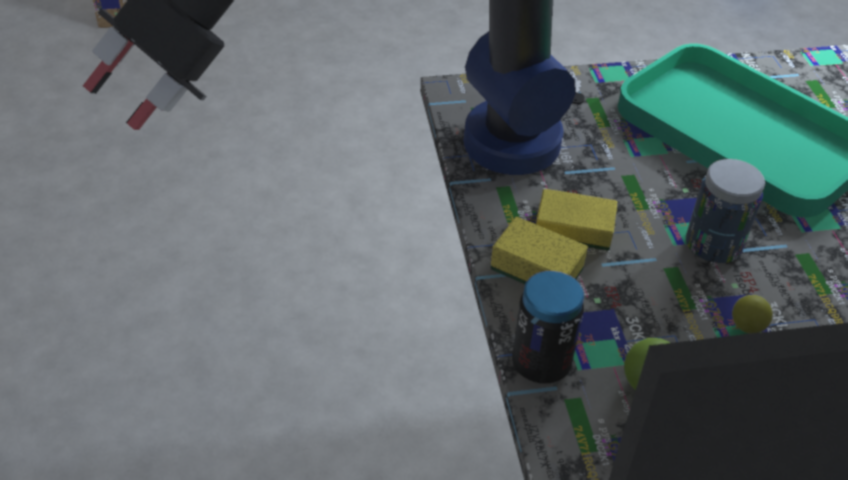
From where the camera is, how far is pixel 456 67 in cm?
260.5

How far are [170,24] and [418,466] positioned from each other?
1.034 m

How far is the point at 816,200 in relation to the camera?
47.97 inches

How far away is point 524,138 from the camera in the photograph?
1.267m

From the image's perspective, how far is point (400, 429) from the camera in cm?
180.5

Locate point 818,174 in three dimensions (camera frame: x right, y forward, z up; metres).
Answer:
(0.516, 1.293, 0.086)

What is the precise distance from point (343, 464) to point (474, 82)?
0.802m

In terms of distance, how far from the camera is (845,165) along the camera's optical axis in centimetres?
130.7

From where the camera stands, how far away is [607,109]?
4.537 feet

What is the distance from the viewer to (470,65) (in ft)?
4.101

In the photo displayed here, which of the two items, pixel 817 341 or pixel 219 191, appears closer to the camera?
pixel 817 341

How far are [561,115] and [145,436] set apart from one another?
1.000 m

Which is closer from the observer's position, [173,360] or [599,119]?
[599,119]

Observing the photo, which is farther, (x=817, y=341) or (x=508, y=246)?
(x=508, y=246)

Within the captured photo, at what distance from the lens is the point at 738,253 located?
1.168 m

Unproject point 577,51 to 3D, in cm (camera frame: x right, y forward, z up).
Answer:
(41.5, 267.3, 50.9)

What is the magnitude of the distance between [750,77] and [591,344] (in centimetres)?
55.4

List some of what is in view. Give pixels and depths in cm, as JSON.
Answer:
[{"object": "ball", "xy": [752, 314], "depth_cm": 107.3}]
